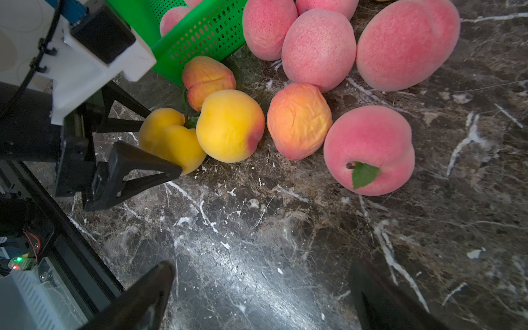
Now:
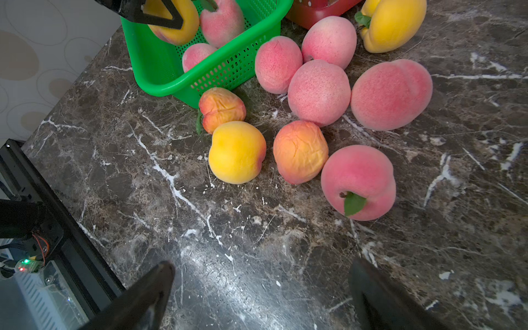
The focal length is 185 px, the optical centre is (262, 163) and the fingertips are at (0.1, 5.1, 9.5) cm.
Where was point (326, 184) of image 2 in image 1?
[329, 155]
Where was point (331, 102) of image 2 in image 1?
[332, 59]
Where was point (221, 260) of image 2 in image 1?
[217, 248]
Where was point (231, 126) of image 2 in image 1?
[219, 95]
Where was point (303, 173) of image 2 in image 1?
[306, 145]
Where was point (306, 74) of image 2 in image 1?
[301, 26]
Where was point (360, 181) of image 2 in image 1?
[371, 147]
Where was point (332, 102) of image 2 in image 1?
[334, 58]
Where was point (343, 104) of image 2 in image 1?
[347, 60]
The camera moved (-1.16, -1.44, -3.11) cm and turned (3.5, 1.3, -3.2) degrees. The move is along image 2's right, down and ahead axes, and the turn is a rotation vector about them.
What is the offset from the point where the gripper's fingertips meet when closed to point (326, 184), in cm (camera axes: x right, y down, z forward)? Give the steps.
Same point in image 1: (329, 155)
Lens distortion: small, but non-square pixels can throw off triangulation
Estimated depth ≈ 20.9 cm
Right of the camera ≈ 7.1 cm
Down from the camera ≈ 2.2 cm
From the fingertips = (right, down, depth) − fingertips = (7.1, 2.2, 20.9) − (0.1, 5.1, 9.5) = (7.0, -2.9, 11.4) cm
Between the fingers? no
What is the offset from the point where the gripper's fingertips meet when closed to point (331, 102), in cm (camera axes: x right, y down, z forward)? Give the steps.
Same point in image 1: (332, 59)
Lens distortion: small
Corrected for the turn = (332, 59) rotated by (-3.5, -1.3, 3.2) degrees = (330, 78)
Shift in y = 78 − 102 = -24 px
Pixels from centre = 78 − 163 = -85 px
Depth = (focal length × move down − pixels from centre × move ahead) ÷ shift = (185 × (-1.44) − (-85) × (-3.11)) ÷ (-24) = (-266.4 − 264.35) ÷ (-24) = -530.75 ÷ (-24) = 22.1 cm
Right of the camera ≈ 8.2 cm
Down from the camera ≈ -6.7 cm
From the fingertips = (right, down, depth) − fingertips = (8.2, -6.7, 22.1) − (0.1, 5.1, 9.5) = (8.1, -11.8, 12.6) cm
Between the fingers? no
